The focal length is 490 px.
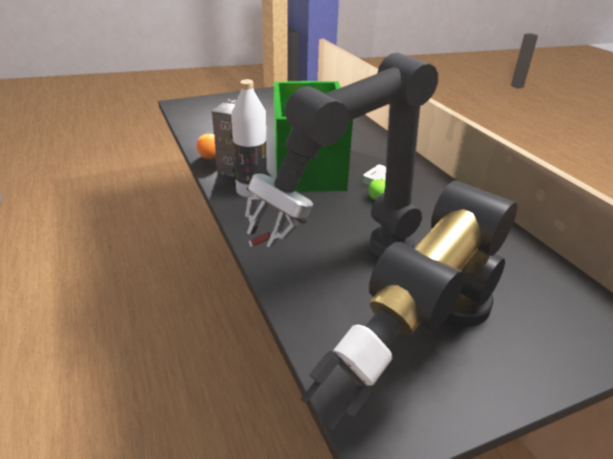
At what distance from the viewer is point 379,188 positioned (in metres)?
1.322

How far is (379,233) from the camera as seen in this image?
1.172 m

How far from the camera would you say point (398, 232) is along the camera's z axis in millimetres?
1094

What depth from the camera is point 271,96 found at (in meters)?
2.035

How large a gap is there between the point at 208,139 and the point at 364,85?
2.465 ft

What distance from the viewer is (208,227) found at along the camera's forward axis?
2.317 metres

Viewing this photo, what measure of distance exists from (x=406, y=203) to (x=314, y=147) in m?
0.314

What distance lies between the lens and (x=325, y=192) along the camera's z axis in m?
1.394

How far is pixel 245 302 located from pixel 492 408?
120.6 cm

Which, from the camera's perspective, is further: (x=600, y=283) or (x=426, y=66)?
(x=600, y=283)

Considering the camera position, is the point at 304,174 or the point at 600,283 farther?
the point at 304,174

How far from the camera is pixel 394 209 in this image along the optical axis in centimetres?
108.5

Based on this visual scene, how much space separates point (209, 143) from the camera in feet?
4.931

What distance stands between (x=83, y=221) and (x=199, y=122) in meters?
0.936

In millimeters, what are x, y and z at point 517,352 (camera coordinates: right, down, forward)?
(394, 230, 924)

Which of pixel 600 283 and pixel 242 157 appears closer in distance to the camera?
pixel 600 283

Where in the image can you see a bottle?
(248, 137)

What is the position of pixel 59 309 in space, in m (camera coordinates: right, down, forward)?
(-0.940, 0.303, 1.846)
